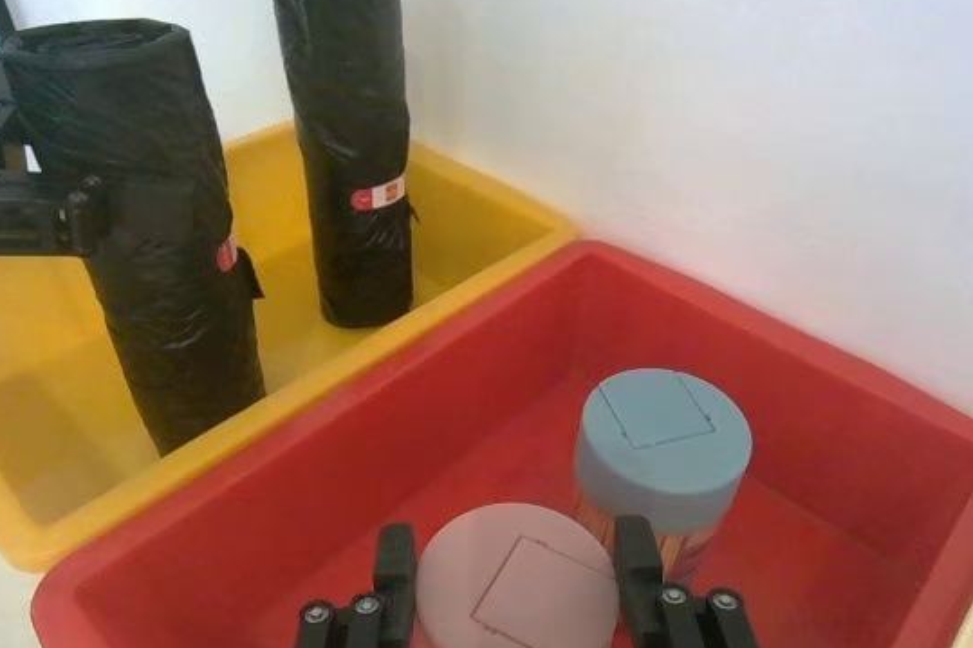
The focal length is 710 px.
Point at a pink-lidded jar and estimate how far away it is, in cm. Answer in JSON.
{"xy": [508, 618], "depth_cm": 15.2}
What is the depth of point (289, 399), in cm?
22.4
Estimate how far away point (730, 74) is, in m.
0.235
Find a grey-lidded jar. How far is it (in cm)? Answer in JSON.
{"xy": [663, 437], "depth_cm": 20.0}
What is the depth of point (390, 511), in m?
0.269
